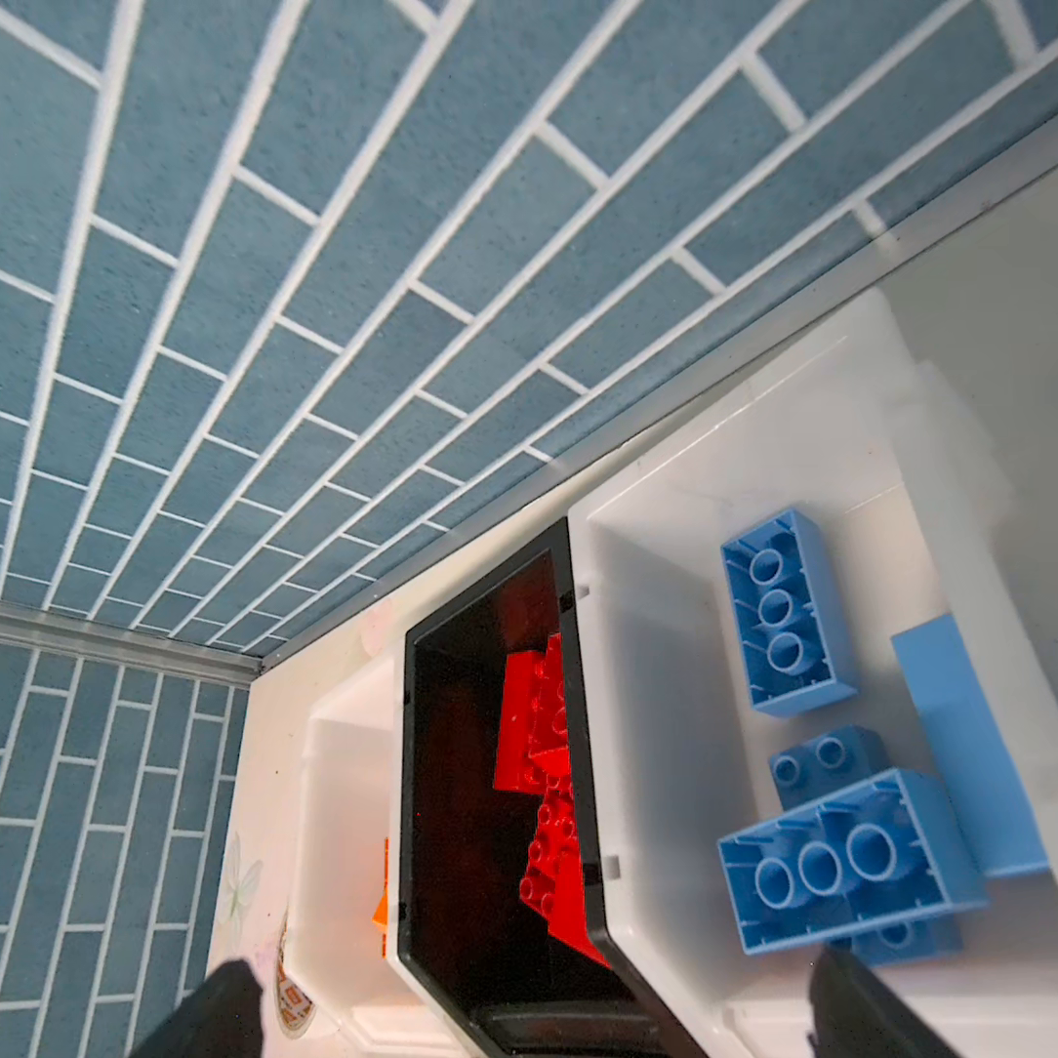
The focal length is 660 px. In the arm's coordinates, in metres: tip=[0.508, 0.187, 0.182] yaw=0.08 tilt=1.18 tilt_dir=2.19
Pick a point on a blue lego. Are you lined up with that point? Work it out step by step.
Blue lego: pixel (792, 628)
Going straight down, the gripper lands at: (919, 974)
Error right in the image ≈ -0.021 m
Error up in the image ≈ 0.102 m
Image right, in the arm's axes = (cos(yaw), sin(yaw)) = (cos(0.08), sin(0.08)) = (0.997, 0.080)
Image up, in the arm's axes = (-sin(yaw), cos(yaw)) = (-0.080, 0.997)
Move = error right × image right + error up × image up = -0.021 × (0.997, 0.080) + 0.102 × (-0.080, 0.997) = (-0.029, 0.100) m
Target = tip + move = (0.508, 0.187) + (-0.029, 0.100) = (0.479, 0.287) m
Length of the move = √((-0.029)² + 0.100²) = 0.104 m
Lined up (within 0.02 m)? 0.104 ≥ 0.02, so no
